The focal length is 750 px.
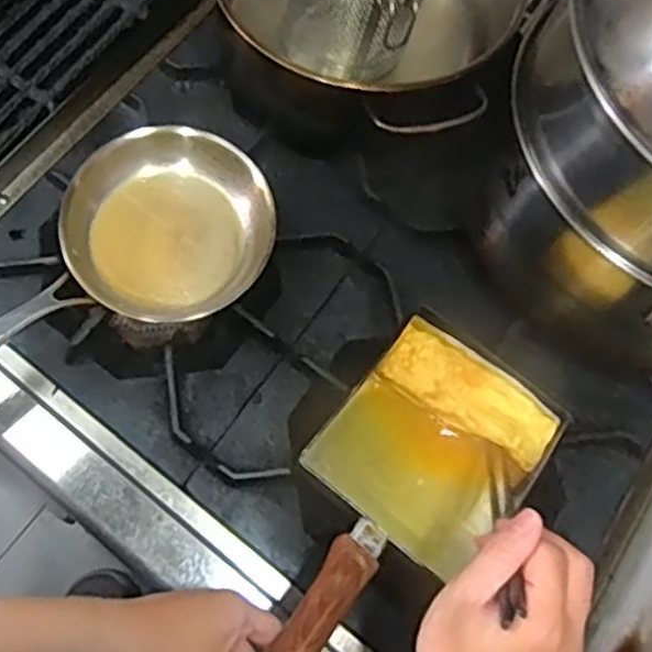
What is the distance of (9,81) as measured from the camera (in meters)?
0.75

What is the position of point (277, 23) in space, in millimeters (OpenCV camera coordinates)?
(-55, -343, 822)

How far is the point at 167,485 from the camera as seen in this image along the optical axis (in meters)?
0.66

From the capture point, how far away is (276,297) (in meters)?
0.74

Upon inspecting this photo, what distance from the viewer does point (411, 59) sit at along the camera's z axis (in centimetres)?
81.4

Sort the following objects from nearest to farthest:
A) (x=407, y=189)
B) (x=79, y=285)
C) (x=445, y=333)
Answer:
(x=79, y=285) → (x=445, y=333) → (x=407, y=189)

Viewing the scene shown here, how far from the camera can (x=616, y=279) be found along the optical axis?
26.97 inches

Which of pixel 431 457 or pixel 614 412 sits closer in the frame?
pixel 431 457

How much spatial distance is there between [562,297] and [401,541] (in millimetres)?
262

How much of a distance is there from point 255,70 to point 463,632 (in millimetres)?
512

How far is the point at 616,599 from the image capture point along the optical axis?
28.20 inches

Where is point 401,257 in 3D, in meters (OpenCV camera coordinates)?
(0.071, -0.070, 0.763)

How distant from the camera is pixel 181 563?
65.5cm

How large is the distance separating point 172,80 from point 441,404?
0.44 m

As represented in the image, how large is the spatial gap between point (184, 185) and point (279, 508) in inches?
12.32

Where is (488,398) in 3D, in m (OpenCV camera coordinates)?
(0.131, 0.057, 0.676)

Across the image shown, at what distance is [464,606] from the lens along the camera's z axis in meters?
0.50

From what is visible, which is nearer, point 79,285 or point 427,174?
point 79,285

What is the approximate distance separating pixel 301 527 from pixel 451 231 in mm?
326

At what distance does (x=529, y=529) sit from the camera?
50.1 centimetres

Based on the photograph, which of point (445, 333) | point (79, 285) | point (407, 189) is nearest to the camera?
point (79, 285)

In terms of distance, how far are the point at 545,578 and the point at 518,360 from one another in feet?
0.94
